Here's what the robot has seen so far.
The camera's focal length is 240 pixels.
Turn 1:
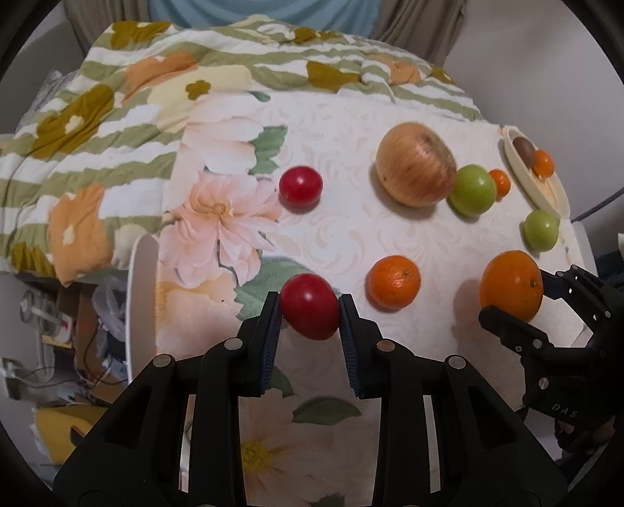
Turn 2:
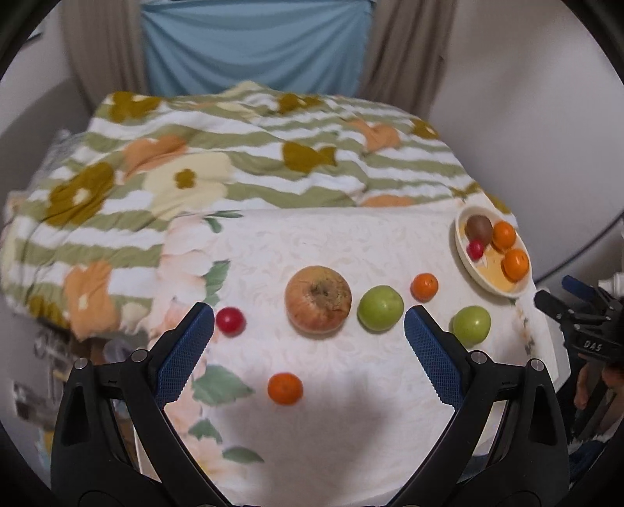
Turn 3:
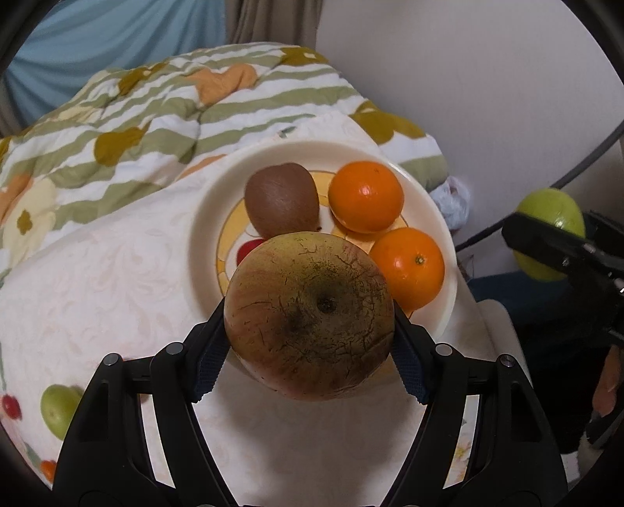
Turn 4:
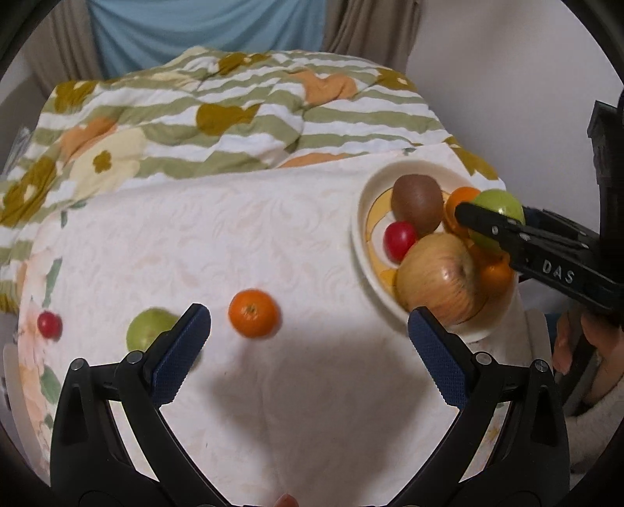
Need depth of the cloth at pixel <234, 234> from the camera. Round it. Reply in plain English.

The depth at the cloth at pixel <234, 234> is 22 cm.

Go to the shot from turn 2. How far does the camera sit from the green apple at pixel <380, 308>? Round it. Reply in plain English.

The camera sees the green apple at pixel <380, 308> at a depth of 25 cm.

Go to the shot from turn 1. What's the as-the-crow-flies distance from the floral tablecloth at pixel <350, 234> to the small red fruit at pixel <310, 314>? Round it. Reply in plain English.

The actual distance between the floral tablecloth at pixel <350, 234> and the small red fruit at pixel <310, 314> is close to 9 cm.

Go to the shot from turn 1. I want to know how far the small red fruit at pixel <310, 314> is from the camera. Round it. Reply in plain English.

From the lens, the small red fruit at pixel <310, 314> is about 10 cm away.

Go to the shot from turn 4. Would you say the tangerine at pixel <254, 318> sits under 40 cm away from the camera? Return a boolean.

true

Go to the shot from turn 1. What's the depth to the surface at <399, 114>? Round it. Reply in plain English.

The distance between the camera and the surface at <399, 114> comes out to 27 cm.

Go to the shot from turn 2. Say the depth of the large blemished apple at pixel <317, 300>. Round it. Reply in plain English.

Seen from the camera, the large blemished apple at pixel <317, 300> lies at a depth of 23 cm.

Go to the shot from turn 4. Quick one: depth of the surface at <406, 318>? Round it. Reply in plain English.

The surface at <406, 318> has a depth from the camera of 16 cm.

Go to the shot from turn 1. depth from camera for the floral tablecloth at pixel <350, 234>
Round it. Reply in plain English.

The floral tablecloth at pixel <350, 234> is at a depth of 18 cm.

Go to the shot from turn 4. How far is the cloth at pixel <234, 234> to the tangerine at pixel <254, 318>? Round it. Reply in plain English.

distance from the cloth at pixel <234, 234> to the tangerine at pixel <254, 318> is roughly 9 cm

